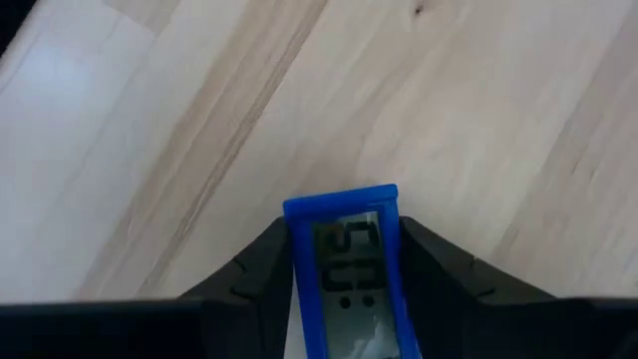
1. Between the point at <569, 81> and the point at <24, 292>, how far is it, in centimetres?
about 19.1 centimetres
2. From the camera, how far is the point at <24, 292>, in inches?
about 4.1 inches
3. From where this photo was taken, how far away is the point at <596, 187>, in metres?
about 0.105 metres
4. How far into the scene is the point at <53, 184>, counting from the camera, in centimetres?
about 10.5 centimetres
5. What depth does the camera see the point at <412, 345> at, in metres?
about 0.092 metres
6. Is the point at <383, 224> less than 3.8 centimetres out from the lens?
no
